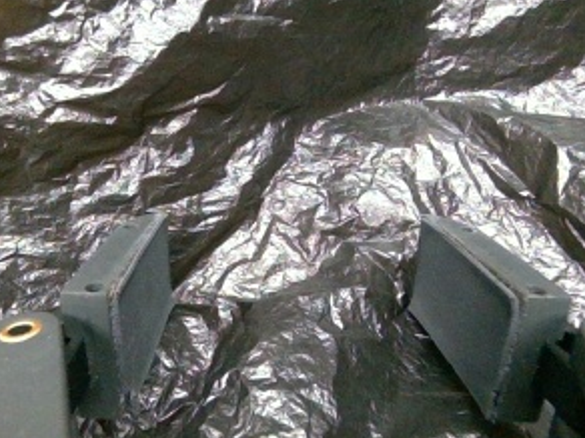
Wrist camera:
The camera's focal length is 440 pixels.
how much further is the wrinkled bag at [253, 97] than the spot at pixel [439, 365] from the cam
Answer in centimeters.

4.0

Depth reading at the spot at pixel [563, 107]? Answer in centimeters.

15.9

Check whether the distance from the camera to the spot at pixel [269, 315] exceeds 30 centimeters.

nope

